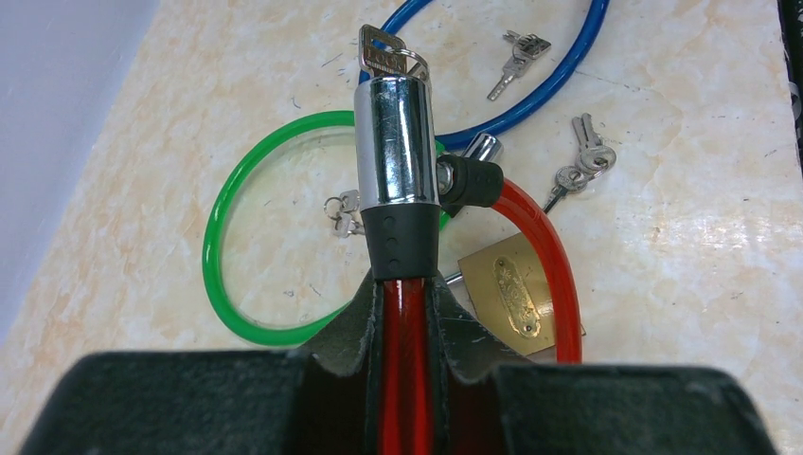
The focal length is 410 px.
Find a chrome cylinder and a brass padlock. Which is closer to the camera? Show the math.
Chrome cylinder: pixel (391, 99), depth ~ 11.9 cm
Brass padlock: pixel (503, 270), depth ~ 23.6 cm
Comparison: 11.9 < 23.6
Closer: chrome cylinder
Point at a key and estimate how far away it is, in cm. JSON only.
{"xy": [570, 179], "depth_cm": 25.2}
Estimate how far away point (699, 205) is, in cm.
22.2
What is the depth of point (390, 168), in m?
0.116
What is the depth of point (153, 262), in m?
0.399
